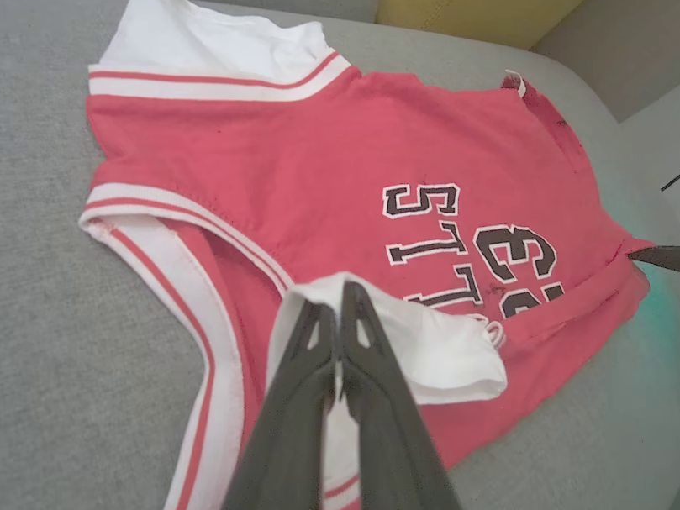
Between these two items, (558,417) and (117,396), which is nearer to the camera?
(117,396)

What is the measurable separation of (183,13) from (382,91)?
0.449 ft

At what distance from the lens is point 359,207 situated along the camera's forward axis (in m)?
0.24

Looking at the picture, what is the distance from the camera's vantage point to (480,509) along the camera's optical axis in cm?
20.9

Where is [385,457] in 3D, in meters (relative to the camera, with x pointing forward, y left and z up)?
(0.063, -0.007, -0.032)

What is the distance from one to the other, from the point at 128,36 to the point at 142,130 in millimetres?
65

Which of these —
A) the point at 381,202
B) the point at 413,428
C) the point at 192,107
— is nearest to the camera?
the point at 413,428

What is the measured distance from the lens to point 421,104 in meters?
0.29

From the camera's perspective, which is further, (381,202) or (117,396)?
(381,202)

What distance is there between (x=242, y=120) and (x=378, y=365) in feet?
0.61

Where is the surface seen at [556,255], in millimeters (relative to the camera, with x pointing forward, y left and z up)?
(314, -165, -1)

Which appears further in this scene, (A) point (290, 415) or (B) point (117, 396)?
(B) point (117, 396)

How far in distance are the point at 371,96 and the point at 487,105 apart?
11.4 centimetres

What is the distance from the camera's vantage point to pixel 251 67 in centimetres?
25.2

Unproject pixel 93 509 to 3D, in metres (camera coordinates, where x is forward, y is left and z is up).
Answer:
(0.134, 0.084, -0.087)

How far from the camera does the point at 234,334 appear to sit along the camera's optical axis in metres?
0.17

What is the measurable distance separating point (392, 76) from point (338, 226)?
12.4 cm

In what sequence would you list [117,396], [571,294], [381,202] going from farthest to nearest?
1. [571,294]
2. [381,202]
3. [117,396]

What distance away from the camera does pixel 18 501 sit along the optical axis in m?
0.13

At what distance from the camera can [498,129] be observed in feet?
1.09

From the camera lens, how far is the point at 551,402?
26.4cm

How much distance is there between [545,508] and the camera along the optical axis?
23.5cm

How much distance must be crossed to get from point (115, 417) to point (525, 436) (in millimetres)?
221
